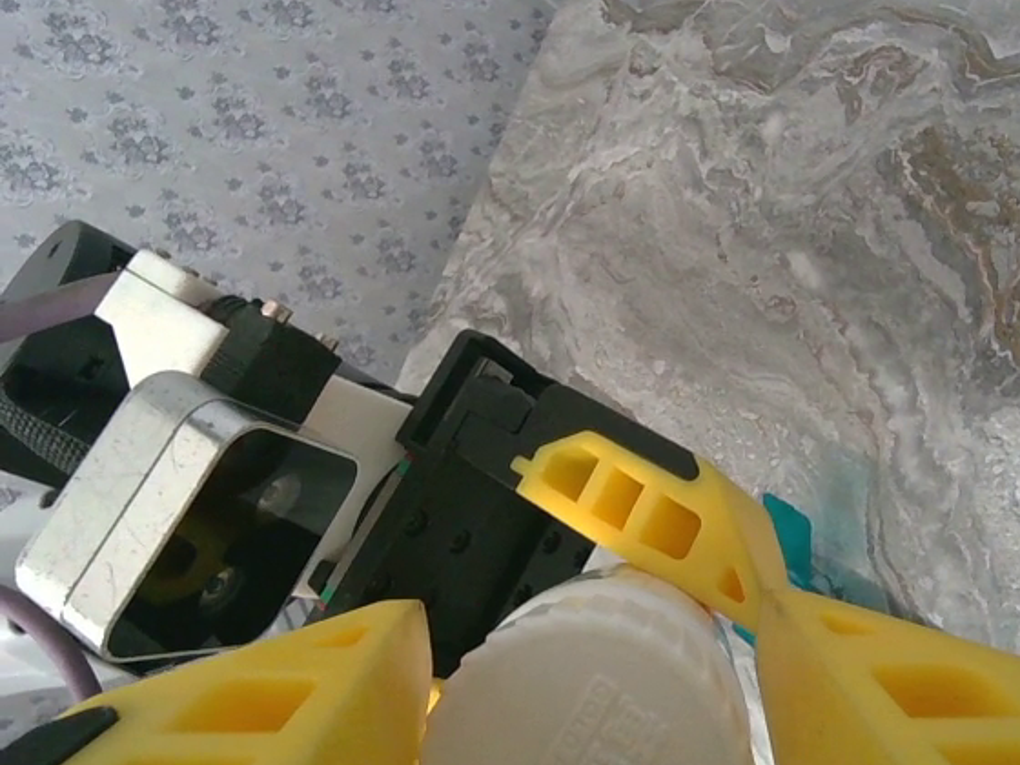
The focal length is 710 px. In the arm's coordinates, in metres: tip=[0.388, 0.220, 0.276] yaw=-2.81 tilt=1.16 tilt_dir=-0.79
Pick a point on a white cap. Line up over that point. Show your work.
White cap: at (605, 691)
Going straight down, the gripper lands at: (606, 630)
Gap right in the image ≈ 0.005 m
Gap up in the image ≈ -0.008 m
Image right, in the arm's axes = (cos(yaw), sin(yaw)) = (cos(-2.81), sin(-2.81)) = (-0.946, -0.326)
Image up, in the arm's axes = (-sin(yaw), cos(yaw)) = (0.326, -0.946)
Move = gap right × image right + gap up × image up = 0.005 × (-0.946, -0.326) + (-0.008) × (0.326, -0.946) = (-0.007, 0.006) m
New position = tip + move = (0.388, 0.220) + (-0.007, 0.006) = (0.381, 0.226) m
Distance to move = √((-0.007)² + 0.006²) = 0.009 m
Lined up before moving (within 0.02 m)? 0.009 < 0.02, so yes
